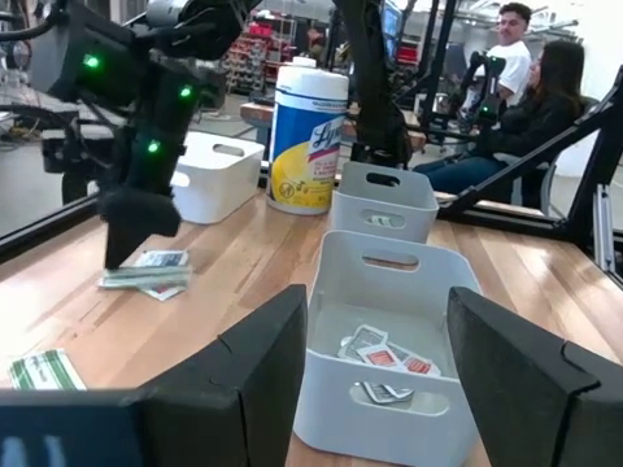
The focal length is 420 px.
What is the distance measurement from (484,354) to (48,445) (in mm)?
73

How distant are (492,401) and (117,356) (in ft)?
1.09

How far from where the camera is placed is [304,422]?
0.28 meters

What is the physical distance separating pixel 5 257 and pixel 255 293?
0.27 m

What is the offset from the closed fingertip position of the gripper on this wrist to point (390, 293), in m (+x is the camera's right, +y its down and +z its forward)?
(0.064, 0.044, 0.330)

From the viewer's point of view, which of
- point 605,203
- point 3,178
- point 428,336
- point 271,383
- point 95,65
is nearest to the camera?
point 271,383

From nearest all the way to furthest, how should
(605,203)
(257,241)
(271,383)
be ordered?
(271,383) → (257,241) → (605,203)

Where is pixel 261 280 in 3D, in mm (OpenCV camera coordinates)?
(-56, 55, 492)

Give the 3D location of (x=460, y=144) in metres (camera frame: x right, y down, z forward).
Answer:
(0.781, -0.466, 2.148)

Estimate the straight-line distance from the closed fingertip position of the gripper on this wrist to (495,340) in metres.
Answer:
0.03

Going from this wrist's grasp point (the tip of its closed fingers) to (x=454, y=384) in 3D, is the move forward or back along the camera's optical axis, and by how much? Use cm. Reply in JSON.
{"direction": "forward", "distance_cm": 13.2}

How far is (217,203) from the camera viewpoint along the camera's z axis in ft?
2.04

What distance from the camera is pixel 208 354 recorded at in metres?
0.07

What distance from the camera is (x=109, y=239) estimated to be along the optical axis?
1.383 feet

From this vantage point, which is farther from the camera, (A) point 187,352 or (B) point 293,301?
(A) point 187,352

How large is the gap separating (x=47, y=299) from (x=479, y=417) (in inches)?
16.97

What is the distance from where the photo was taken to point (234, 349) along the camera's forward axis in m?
0.07

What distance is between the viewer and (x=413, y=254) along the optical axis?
1.372 feet

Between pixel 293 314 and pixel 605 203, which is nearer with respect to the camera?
pixel 293 314

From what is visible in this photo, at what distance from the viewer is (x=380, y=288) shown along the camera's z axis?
438mm

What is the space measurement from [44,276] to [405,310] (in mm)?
373

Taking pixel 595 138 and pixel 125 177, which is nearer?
pixel 125 177

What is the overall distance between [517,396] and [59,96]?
1.247 feet

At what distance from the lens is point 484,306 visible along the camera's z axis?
88 millimetres

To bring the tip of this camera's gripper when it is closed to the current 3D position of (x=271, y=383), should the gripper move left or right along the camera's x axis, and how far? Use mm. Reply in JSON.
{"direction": "left", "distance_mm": 26}

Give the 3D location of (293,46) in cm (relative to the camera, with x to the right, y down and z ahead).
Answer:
(-14.9, -167.7, 378.8)

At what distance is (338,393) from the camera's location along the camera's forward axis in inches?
10.21
